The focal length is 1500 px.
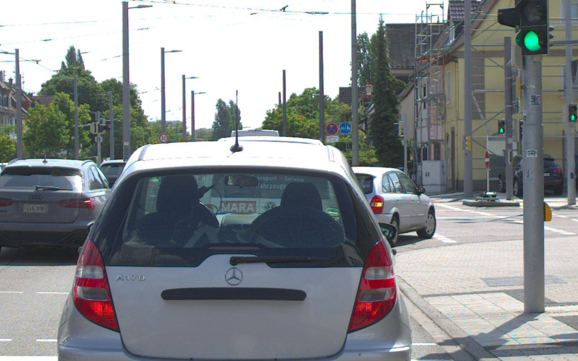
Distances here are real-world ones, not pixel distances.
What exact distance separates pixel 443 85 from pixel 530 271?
5863 centimetres

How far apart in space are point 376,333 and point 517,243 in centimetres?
2004

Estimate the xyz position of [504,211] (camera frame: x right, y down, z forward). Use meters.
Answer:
(5.61, 0.79, 39.10)

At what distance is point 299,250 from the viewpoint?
6845 millimetres

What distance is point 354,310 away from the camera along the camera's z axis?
22.5 feet

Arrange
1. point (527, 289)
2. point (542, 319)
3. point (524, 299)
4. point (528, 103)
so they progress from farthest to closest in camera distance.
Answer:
point (528, 103) → point (527, 289) → point (524, 299) → point (542, 319)

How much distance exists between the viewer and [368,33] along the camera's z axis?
72.3m

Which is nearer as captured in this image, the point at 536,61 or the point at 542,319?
the point at 542,319

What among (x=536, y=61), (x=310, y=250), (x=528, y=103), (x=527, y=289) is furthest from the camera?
(x=536, y=61)

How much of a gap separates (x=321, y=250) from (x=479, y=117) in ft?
180

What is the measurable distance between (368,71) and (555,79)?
9905mm

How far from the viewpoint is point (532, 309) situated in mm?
14502

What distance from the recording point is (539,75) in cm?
6659

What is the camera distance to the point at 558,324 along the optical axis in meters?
13.2

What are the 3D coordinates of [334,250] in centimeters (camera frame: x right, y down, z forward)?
(21, 32, 697)

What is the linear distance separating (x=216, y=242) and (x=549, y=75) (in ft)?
198

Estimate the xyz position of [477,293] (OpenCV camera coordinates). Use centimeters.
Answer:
(207, 124, 1649)

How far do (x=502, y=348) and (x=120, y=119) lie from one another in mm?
50413

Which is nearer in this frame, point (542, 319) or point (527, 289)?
point (542, 319)

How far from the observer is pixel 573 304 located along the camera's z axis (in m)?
14.7

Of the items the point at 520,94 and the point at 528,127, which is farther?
the point at 520,94

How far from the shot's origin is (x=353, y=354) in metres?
6.85

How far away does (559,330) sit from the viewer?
12.7 m
